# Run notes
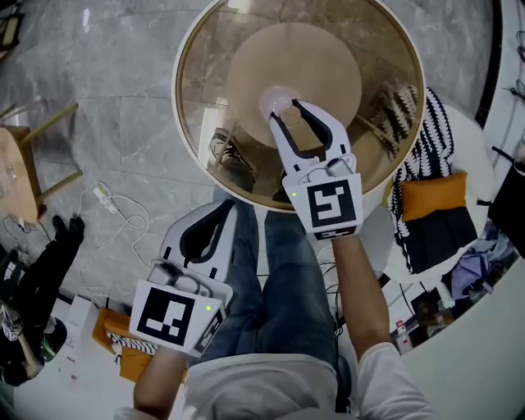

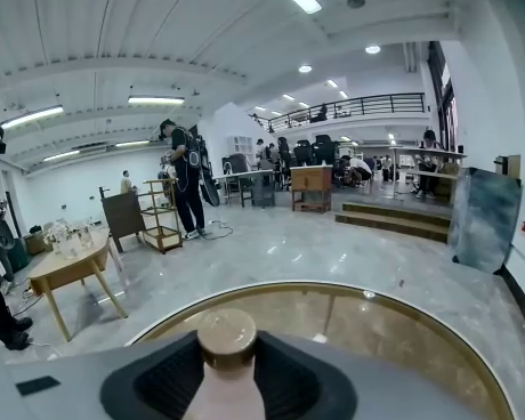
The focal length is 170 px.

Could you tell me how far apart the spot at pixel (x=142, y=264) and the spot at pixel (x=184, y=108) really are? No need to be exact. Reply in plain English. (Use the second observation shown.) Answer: Best guess: 14 feet.
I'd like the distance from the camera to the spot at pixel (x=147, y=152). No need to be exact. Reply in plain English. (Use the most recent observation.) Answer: Its depth is about 15 feet.
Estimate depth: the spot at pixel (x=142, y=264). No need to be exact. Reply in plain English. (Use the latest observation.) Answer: Close to 5 feet.
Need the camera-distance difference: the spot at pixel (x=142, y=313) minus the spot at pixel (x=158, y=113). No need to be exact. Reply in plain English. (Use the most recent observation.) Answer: That's about -9 feet.
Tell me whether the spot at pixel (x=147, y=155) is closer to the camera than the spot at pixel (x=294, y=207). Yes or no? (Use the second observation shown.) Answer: no
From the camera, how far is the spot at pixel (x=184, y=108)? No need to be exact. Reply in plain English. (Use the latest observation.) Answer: That's 13 feet.
